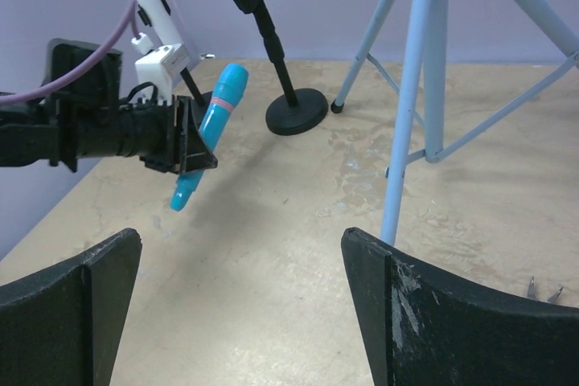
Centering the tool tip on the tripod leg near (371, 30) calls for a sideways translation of 13.7cm to the right.
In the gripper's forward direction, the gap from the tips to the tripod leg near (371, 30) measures 28.8cm.
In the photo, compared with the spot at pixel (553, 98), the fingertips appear lower.
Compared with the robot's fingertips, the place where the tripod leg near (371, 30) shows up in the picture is higher.
